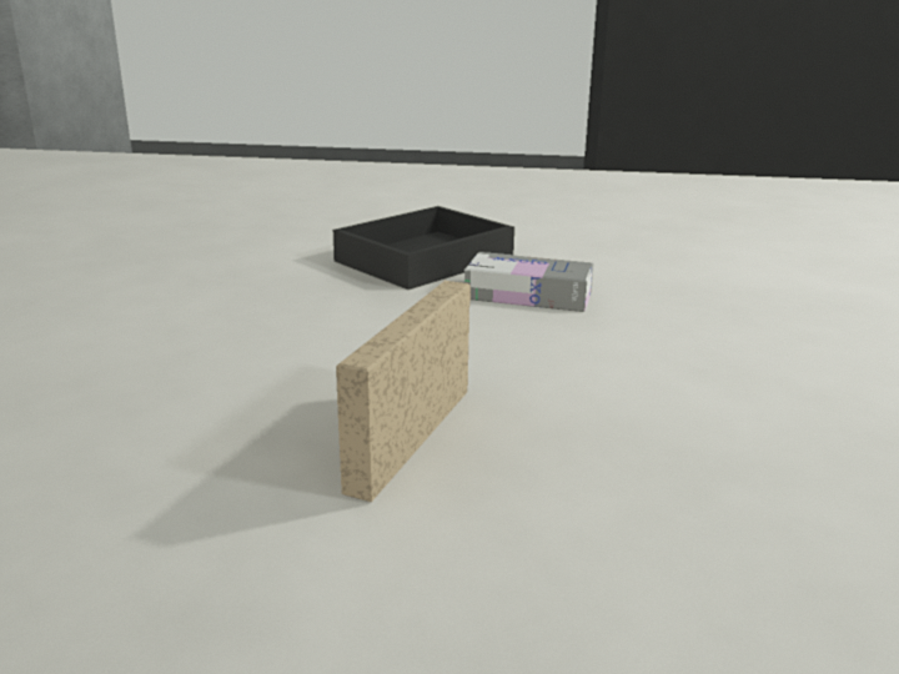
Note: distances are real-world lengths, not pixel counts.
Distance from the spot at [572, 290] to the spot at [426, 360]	0.148 m
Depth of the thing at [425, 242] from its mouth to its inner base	0.016 m
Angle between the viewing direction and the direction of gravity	67 degrees
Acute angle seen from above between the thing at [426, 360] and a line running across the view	67 degrees
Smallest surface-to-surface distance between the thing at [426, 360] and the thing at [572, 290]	0.101 m
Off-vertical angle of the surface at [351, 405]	0 degrees
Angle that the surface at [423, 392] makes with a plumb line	0 degrees
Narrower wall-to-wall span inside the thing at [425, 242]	0.059 m
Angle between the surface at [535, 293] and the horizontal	90 degrees
